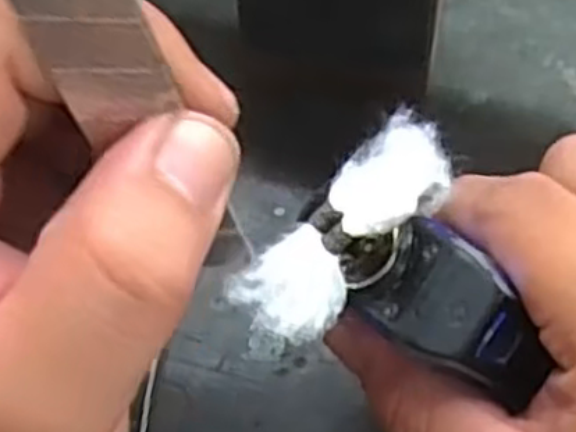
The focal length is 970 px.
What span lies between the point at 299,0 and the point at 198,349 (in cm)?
11.2

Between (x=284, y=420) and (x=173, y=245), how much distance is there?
14.0cm

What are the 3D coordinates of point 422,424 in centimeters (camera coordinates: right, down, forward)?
(3.2, 4.9, 22.4)

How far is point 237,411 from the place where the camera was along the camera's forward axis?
11.23 inches

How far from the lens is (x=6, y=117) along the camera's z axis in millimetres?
158

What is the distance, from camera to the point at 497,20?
1.120 feet

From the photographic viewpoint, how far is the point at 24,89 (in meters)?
0.158

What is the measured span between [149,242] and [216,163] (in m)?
0.024

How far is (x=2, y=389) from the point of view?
6.19 inches

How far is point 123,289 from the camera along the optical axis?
15.2 cm

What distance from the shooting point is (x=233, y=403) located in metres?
0.287

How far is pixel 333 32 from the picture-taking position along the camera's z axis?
31.3 centimetres

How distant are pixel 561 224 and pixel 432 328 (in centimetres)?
3.6

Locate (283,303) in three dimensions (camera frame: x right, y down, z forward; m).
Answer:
(-0.001, 0.018, 0.203)

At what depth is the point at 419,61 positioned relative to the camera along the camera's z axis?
1.021 feet

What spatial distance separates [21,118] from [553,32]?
0.751 feet

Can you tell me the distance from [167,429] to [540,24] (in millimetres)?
188

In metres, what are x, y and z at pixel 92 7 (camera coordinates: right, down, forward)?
(-0.030, -0.032, 0.156)
